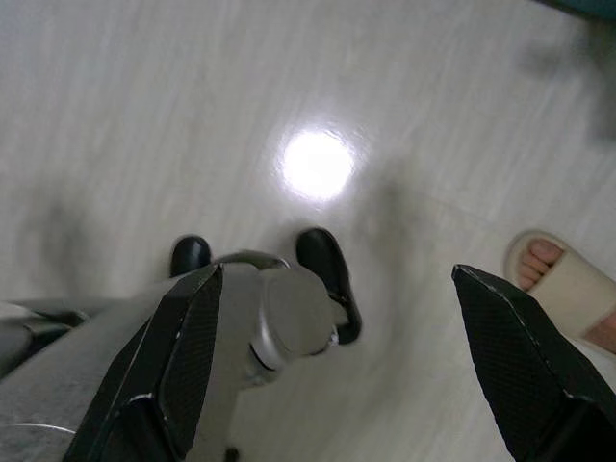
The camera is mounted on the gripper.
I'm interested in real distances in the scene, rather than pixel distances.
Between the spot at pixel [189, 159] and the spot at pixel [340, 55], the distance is 29 cm.
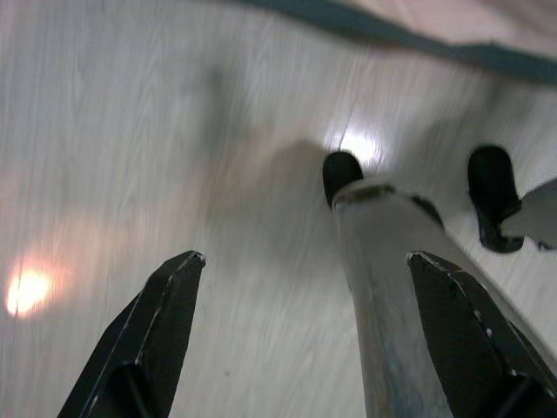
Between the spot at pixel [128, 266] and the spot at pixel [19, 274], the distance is 23 cm.
